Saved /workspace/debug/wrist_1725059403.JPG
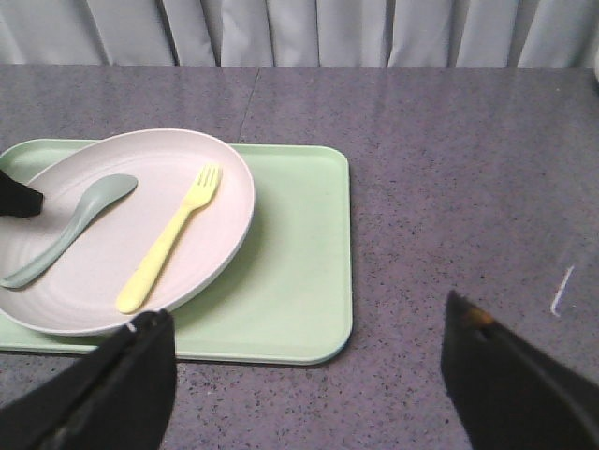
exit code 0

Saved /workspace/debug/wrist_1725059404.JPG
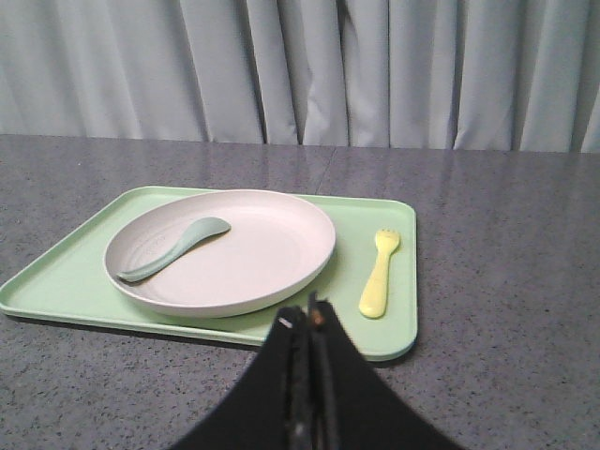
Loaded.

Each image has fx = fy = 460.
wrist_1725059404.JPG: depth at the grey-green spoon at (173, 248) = 48.4cm
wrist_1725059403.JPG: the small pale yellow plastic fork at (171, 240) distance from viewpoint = 41.1cm
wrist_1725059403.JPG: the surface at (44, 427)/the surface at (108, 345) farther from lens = the surface at (108, 345)
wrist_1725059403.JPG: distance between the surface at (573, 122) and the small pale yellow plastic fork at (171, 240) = 48.5cm
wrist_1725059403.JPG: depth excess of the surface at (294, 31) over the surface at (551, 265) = 29.2cm
